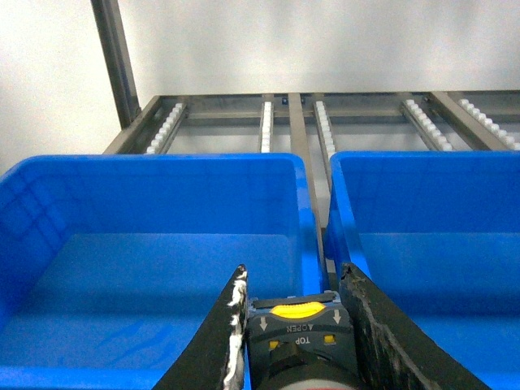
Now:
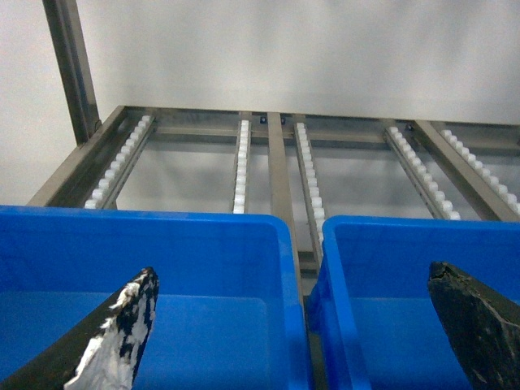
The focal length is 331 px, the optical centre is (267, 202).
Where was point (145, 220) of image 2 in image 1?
[185, 160]
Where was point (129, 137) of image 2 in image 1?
[165, 121]
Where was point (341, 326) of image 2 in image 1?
[345, 222]
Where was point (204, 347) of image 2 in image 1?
hidden
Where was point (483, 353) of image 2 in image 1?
on the gripper
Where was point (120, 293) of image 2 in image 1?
on the gripper
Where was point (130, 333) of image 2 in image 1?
on the gripper
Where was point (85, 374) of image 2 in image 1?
on the gripper
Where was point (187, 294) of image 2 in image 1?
[221, 232]
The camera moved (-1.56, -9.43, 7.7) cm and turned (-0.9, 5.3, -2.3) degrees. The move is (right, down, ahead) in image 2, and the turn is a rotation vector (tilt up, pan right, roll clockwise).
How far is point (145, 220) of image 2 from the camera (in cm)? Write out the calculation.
Same point in image 1: (185, 160)
Lens distortion: small
Without the rotation = (185, 160) rotated by (0.9, -5.3, 2.3) degrees = (153, 149)
Shift in y = 149 - 220 = -71 px
Pixels from centre = 149 - 202 = -53 px
Depth = (focal length * move down - pixels from centre * move ahead) / shift = (331 * (-9.43) - (-53) * 7.7) / (-71) = (-3121.33 - (-408.1)) / (-71) = -2713.23 / (-71) = 38.2 cm
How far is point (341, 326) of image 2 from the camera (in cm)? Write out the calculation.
Same point in image 1: (345, 222)
Lens distortion: small
Without the rotation = (345, 222) rotated by (0.9, -5.3, 2.3) degrees = (312, 219)
Shift in y = 219 - 326 = -107 px
Pixels from centre = 219 - 202 = 17 px
Depth = (focal length * move down - pixels from centre * move ahead) / shift = (331 * (-9.43) - 17 * 7.7) / (-107) = (-3121.33 - 130.9) / (-107) = -3252.23 / (-107) = 30.4 cm
